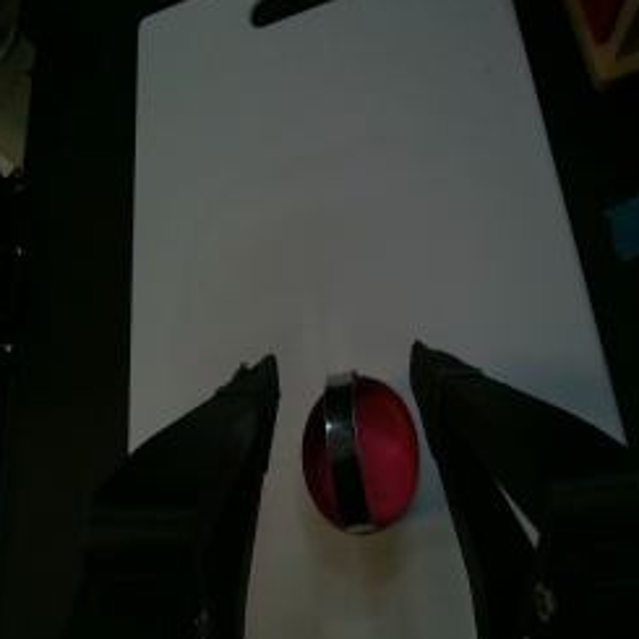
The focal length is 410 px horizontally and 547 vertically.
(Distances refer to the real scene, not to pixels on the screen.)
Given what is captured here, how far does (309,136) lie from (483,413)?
0.202 meters

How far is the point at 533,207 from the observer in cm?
21.3

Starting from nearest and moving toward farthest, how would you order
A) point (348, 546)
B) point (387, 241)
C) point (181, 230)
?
point (348, 546)
point (387, 241)
point (181, 230)

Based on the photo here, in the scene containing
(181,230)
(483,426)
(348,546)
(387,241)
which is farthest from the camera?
(181,230)

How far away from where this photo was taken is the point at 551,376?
0.192 m

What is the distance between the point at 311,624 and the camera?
19.4 centimetres

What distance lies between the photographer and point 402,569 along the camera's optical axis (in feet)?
0.622

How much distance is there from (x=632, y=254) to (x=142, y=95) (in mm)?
329

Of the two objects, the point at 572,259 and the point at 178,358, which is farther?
the point at 178,358

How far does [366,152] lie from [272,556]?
179 millimetres

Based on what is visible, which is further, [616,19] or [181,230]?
[181,230]

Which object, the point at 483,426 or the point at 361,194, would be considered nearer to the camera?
the point at 483,426

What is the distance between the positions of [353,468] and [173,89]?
260 millimetres

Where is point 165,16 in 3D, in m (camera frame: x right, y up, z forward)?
(-0.123, 0.182, 0.327)

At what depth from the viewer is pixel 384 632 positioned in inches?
7.30

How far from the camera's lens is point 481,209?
0.220m

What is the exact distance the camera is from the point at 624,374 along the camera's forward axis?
186 mm

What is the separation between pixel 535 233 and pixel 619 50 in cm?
8.5

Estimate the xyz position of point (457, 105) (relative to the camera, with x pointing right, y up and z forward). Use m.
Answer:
(0.081, 0.094, 0.239)

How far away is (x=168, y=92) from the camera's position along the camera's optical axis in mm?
305

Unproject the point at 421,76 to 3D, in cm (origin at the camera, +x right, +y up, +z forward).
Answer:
(6.2, 11.2, 25.0)

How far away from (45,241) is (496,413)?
33.8 centimetres

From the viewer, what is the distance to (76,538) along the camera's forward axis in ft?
0.797
